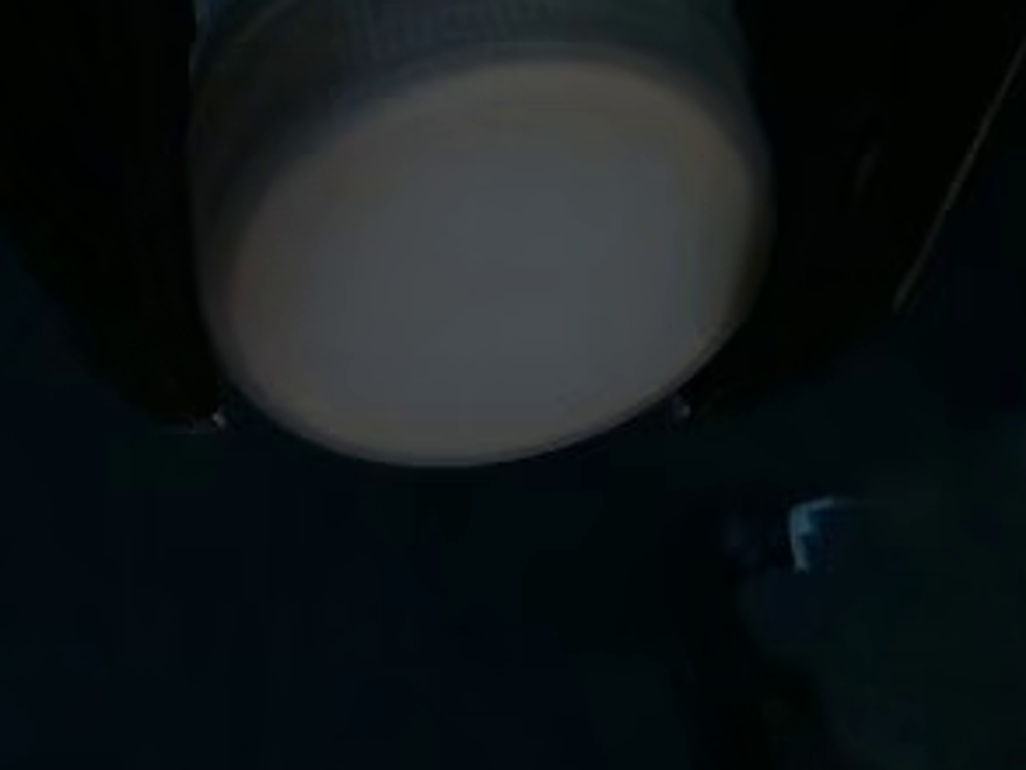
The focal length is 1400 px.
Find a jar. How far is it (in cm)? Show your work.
Pixel: (477, 194)
Edges: (197, 85), (744, 85)
Size in pixels = 744 - 197 = 547 px
Real size ~ 2.9 cm
Distance = focal length * real size / size in pixels = 1400 * 2.9 / 547 = 7.4 cm
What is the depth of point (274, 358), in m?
0.083
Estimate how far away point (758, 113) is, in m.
0.076
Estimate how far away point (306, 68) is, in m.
0.071
